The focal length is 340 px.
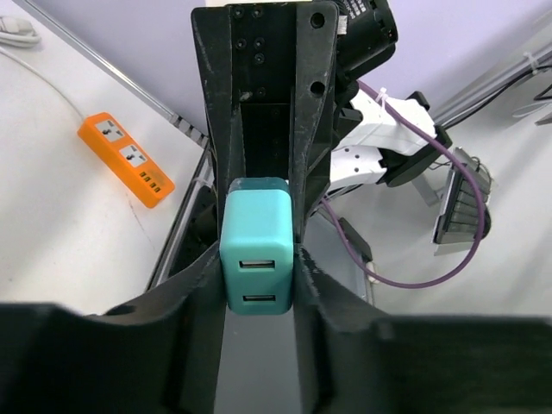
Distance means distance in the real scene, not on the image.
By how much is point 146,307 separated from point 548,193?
113.4 centimetres

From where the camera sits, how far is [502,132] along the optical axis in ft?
2.603

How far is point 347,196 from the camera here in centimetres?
98.4

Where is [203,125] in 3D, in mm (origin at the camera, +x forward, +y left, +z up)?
(748, 157, 186)

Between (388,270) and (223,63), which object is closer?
(223,63)

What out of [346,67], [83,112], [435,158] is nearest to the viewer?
[346,67]

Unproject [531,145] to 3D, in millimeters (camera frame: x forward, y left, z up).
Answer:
(810, -624, 155)

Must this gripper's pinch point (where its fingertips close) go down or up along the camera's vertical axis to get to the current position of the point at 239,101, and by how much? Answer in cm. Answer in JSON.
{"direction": "up", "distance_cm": 7.5}

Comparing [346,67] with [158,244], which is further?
[158,244]

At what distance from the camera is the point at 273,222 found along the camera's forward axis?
0.402ft

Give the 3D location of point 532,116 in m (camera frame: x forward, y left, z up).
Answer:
(0.760, -0.588, 0.210)

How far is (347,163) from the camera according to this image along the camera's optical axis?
0.491 meters

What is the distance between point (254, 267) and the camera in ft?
0.398

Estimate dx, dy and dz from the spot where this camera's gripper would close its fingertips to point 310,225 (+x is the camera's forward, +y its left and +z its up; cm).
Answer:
(71.5, -9.8, -2.4)

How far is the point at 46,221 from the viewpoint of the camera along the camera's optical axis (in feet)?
1.336

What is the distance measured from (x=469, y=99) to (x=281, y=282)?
0.697 metres

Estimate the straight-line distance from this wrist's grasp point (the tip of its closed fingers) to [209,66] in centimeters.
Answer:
9.6

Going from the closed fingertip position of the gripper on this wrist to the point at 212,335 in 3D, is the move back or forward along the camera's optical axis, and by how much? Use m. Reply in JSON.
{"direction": "back", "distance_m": 0.034}

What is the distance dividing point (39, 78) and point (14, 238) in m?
0.265

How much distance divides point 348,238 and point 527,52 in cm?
58.0

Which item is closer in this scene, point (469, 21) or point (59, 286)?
point (59, 286)

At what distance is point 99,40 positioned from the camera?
64.1cm

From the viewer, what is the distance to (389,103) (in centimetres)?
41.1

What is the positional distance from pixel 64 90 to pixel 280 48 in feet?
1.583

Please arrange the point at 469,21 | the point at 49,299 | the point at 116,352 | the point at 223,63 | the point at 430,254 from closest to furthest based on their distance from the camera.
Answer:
the point at 116,352 → the point at 223,63 → the point at 49,299 → the point at 469,21 → the point at 430,254

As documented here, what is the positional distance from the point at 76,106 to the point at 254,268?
53.2 centimetres

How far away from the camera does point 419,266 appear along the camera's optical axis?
1.170m
